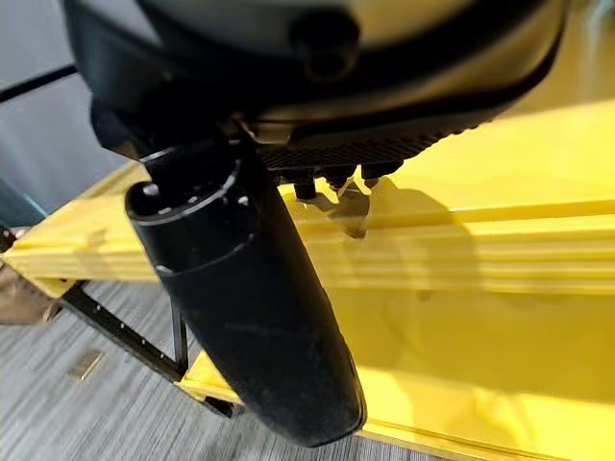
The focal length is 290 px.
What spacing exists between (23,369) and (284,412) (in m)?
1.664

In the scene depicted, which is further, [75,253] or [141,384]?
[141,384]

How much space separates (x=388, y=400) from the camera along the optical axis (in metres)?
0.438

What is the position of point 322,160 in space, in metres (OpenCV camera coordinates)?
(0.004, -0.020, 0.076)

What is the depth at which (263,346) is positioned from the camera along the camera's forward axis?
7.0 cm

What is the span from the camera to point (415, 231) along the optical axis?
0.524 feet

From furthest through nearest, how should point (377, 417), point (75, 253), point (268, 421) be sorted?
1. point (377, 417)
2. point (75, 253)
3. point (268, 421)

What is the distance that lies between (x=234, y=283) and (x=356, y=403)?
2.59 inches

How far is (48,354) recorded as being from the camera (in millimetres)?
1187

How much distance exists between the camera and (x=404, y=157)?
0.254 ft

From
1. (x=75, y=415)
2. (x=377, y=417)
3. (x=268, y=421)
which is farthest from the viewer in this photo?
(x=75, y=415)

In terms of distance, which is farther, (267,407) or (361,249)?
(361,249)

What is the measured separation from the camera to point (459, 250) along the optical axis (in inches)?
6.05

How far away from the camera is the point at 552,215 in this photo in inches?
5.35

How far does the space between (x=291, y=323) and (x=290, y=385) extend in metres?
0.021

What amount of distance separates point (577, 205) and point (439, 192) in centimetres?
6.0

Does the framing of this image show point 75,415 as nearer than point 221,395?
No

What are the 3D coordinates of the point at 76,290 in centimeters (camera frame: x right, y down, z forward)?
(-36.4, 8.3, 45.8)

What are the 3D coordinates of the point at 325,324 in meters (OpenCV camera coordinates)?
(0.005, 0.023, 0.077)

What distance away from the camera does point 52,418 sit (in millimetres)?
927

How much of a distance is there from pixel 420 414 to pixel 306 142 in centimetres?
46.8

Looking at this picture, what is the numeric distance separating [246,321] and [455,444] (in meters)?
0.446

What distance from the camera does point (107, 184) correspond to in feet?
1.504
